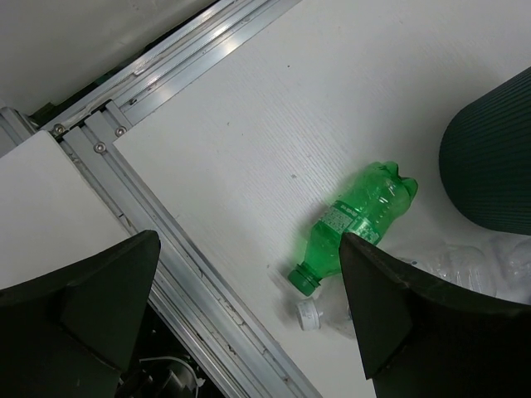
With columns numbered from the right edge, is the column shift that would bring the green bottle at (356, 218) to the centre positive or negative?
Positive.
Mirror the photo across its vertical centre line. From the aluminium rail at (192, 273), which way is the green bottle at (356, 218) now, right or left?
Left.
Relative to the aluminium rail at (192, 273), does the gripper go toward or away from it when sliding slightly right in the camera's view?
Away from.
